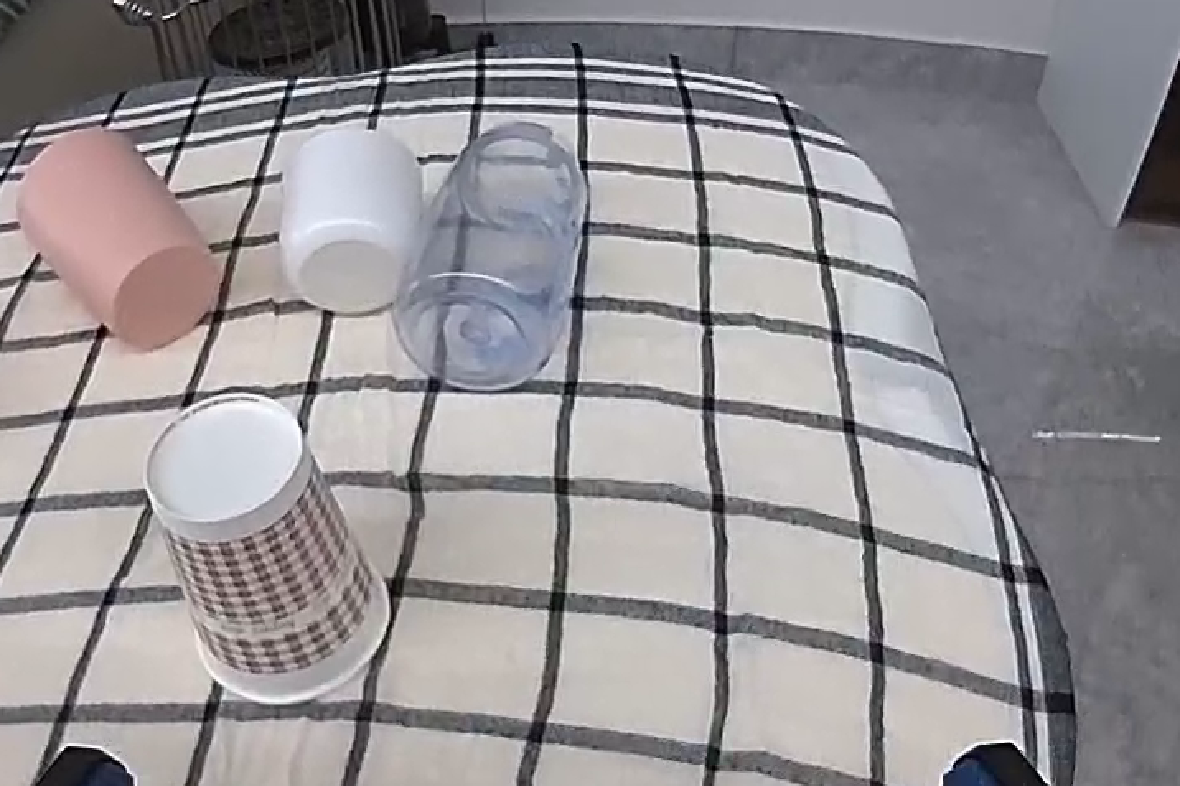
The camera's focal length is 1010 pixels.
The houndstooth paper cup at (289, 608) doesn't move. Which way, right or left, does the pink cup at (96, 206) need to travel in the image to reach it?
right
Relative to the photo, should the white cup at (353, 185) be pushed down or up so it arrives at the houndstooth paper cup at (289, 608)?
down
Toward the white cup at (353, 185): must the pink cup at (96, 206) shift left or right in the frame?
right
